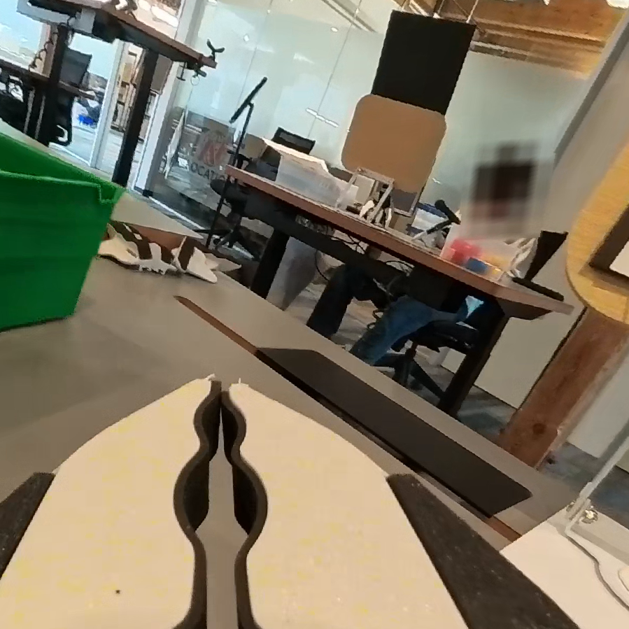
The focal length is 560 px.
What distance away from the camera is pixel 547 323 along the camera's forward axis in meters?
3.842

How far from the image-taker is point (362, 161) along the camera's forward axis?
85.12 inches

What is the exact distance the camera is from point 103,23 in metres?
3.104

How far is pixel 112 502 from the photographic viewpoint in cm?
8.0

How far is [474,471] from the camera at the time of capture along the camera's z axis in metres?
0.473

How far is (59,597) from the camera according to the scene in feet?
0.204

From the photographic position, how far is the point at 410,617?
0.067 meters

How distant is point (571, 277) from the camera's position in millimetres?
389
